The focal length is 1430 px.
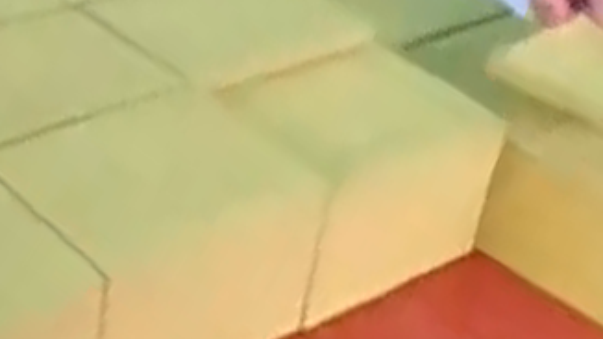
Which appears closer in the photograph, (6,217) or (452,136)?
(6,217)

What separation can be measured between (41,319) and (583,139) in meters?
0.389

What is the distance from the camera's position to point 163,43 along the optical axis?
35.56 inches

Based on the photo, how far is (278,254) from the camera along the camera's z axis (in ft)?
2.665

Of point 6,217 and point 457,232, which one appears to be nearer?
point 6,217

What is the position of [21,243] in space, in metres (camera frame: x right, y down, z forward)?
(-0.133, 0.035, 0.673)

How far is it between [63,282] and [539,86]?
1.069 feet

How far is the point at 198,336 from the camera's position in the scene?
0.788 m

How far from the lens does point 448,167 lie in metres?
0.887

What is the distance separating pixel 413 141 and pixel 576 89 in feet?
0.327

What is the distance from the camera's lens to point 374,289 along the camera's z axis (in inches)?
34.99

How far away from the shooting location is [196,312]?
78.0 cm

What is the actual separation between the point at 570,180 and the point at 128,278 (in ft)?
1.032

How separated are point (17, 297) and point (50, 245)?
3.0 cm

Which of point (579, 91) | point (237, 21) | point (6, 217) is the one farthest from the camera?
point (237, 21)

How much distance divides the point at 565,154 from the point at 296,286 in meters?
0.204

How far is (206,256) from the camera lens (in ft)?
2.568

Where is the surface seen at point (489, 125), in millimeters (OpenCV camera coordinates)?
(117, -28, 908)

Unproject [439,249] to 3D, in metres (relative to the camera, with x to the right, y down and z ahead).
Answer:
(0.087, 0.050, 0.911)

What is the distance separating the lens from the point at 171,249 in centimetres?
77.6

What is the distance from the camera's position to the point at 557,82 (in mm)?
859

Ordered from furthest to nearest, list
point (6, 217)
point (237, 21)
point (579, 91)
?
point (237, 21) → point (579, 91) → point (6, 217)

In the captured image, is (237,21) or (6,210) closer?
(6,210)
